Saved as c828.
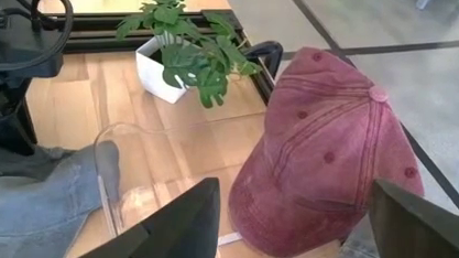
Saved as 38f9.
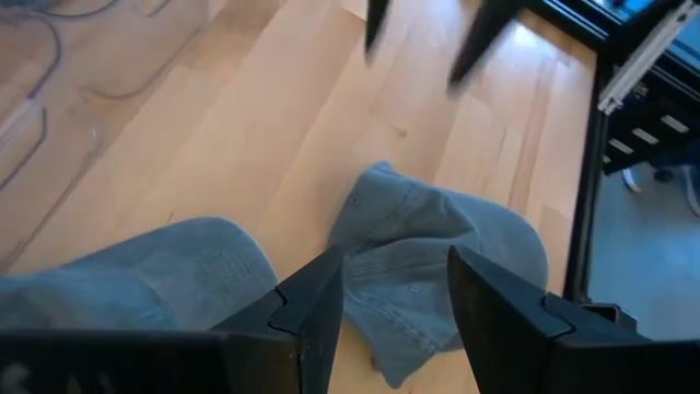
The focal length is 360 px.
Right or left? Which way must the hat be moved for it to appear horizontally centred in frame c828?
Left.
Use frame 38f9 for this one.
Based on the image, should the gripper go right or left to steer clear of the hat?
Right.
